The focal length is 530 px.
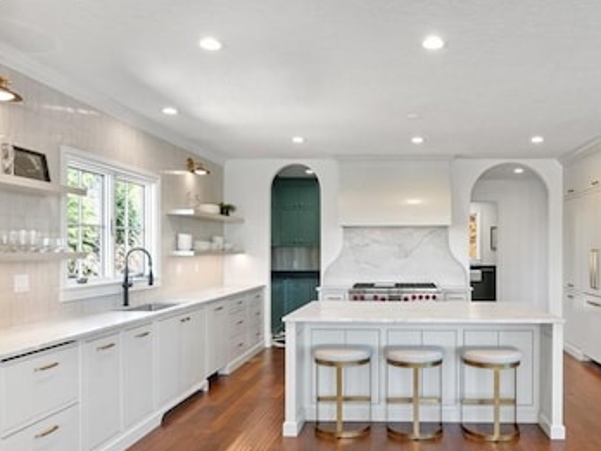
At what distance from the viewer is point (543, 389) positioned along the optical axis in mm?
3603

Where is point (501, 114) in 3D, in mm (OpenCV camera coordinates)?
(1782, -978, 4448)

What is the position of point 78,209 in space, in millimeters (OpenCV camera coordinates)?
(-1658, -107, 4435)

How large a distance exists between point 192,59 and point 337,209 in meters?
3.57

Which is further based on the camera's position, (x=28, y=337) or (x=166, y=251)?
(x=166, y=251)

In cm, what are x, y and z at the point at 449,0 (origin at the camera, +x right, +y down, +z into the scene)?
(71, -105, 242)

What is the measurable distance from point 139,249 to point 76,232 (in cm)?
56

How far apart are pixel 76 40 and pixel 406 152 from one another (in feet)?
12.9

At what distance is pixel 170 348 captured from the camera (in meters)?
4.40

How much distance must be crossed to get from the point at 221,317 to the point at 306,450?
7.83ft

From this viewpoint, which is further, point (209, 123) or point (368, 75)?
point (209, 123)

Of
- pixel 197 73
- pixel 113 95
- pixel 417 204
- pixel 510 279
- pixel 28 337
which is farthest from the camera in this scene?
pixel 510 279

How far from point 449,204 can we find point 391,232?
0.92m

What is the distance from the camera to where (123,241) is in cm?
496

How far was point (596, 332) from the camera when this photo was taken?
5300 mm

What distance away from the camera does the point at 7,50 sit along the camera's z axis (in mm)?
3486

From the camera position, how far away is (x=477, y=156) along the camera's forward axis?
6.43 m

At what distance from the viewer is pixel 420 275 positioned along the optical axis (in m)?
6.72

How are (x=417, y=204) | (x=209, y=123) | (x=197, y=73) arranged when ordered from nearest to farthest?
(x=197, y=73)
(x=209, y=123)
(x=417, y=204)

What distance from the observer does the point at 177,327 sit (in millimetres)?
4554

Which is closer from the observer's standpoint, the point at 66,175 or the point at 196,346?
the point at 66,175

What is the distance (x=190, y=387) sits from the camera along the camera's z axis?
478 centimetres

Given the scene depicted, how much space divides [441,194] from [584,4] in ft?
13.2
